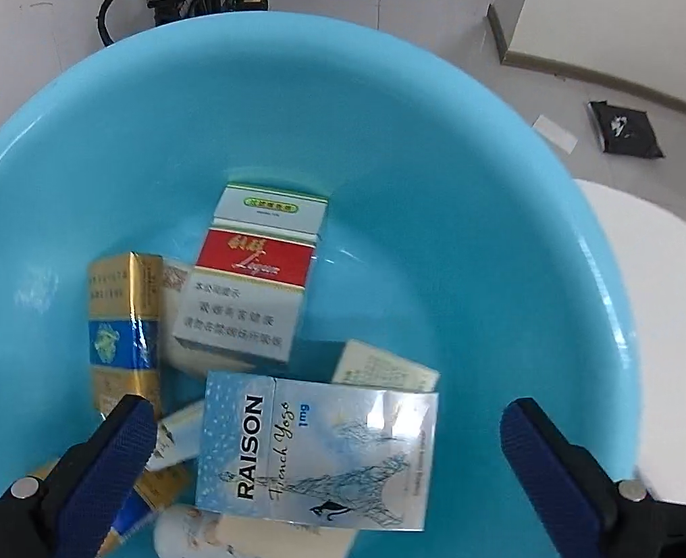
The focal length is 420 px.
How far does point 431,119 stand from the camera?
0.423ft

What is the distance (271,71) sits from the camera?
0.15 m

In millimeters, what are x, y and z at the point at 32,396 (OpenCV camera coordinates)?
(-166, 63, 170)

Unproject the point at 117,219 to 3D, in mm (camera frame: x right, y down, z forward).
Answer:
(-121, -33, 199)

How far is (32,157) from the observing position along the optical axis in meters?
0.15

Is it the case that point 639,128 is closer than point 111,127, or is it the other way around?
point 111,127

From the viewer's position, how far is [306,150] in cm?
17.5

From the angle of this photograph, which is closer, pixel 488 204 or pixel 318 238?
pixel 488 204

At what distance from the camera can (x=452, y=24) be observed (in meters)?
1.26

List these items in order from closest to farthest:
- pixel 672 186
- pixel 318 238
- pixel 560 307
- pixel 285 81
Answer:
pixel 560 307, pixel 285 81, pixel 318 238, pixel 672 186

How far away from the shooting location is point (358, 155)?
0.540 feet

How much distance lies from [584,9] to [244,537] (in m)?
1.44

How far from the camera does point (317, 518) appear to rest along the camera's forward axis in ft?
0.42

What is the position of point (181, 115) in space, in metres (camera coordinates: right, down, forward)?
(-0.073, -0.075, 0.170)

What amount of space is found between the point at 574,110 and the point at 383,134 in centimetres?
133.4

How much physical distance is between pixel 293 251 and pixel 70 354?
0.14 meters

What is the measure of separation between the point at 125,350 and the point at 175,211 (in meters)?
0.08

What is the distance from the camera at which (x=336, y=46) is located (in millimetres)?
132

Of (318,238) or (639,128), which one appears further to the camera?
(639,128)

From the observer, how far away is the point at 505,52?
1.16m

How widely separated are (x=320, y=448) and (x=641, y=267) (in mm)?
270

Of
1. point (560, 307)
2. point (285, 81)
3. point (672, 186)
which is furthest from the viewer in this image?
point (672, 186)

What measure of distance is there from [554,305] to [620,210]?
0.728 ft
